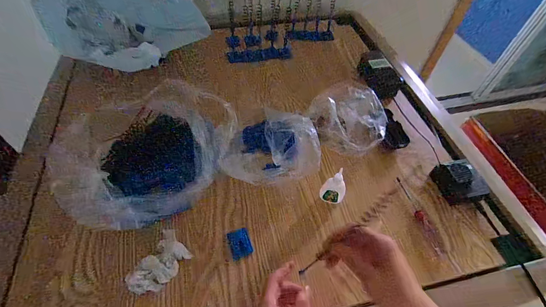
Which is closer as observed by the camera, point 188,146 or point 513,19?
point 188,146

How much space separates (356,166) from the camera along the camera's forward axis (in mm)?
570

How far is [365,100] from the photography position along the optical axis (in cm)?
63.2

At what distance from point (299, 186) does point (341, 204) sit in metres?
0.082

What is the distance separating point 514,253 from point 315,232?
33.2 cm

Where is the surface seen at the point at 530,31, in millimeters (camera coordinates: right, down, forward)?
(1489, -706, 1645)

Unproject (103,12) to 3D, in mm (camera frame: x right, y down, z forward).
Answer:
(-400, -334, 673)

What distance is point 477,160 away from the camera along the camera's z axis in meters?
0.628

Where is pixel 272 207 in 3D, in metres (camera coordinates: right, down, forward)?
(-0.001, 0.097, 0.512)

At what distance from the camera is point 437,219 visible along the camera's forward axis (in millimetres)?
513

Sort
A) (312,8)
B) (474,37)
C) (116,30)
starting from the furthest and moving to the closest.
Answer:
(474,37) → (312,8) → (116,30)

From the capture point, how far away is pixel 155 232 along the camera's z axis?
0.449 m

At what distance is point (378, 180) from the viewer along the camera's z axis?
554 mm

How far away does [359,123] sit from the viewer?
0.615 metres

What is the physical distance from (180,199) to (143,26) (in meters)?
0.519

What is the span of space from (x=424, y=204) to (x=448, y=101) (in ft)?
6.935

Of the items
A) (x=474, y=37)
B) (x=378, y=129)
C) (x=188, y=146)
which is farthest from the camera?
(x=474, y=37)

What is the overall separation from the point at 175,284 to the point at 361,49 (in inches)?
31.03

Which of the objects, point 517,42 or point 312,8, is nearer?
point 312,8

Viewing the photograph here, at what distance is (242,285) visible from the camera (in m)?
0.429

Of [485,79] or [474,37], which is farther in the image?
[474,37]

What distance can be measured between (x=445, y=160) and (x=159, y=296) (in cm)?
58.6

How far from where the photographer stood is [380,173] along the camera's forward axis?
56.2cm
